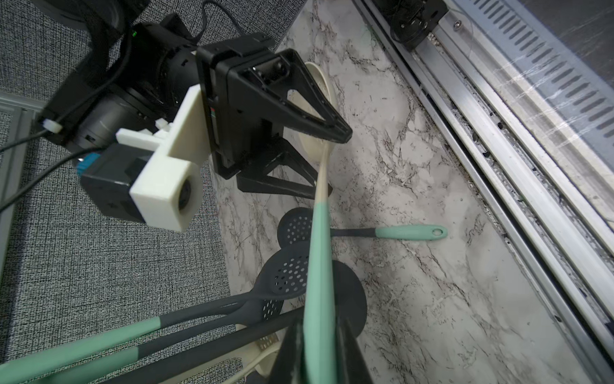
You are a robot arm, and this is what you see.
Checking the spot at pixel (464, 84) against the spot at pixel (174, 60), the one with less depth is the spot at pixel (174, 60).
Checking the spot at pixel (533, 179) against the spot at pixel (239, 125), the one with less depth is the spot at pixel (239, 125).
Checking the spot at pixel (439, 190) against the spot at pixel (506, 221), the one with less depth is the spot at pixel (506, 221).
